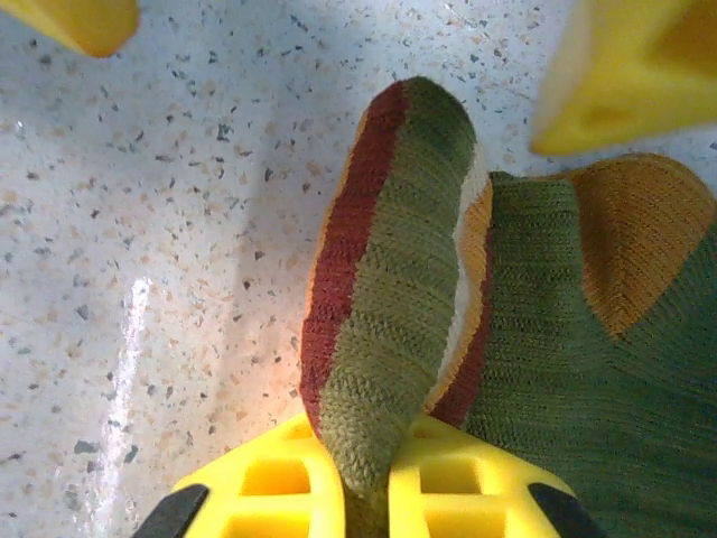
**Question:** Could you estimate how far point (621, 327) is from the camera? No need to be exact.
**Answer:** About 0.11m.

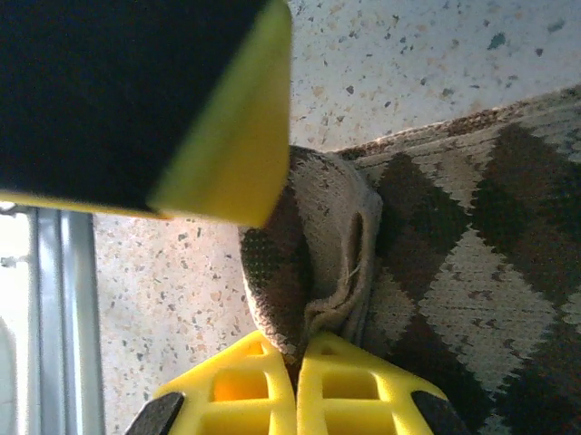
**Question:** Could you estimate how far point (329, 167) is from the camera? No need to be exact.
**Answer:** About 0.09m.

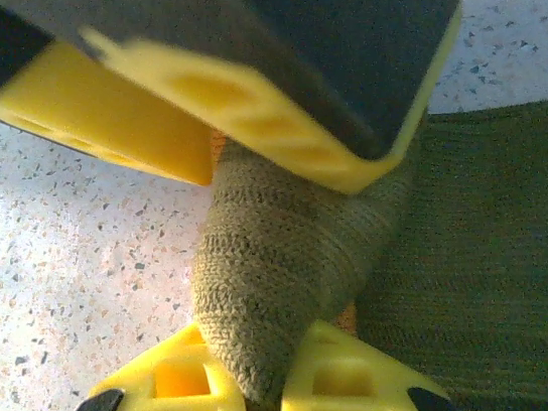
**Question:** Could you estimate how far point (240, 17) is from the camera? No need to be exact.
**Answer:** About 0.03m.

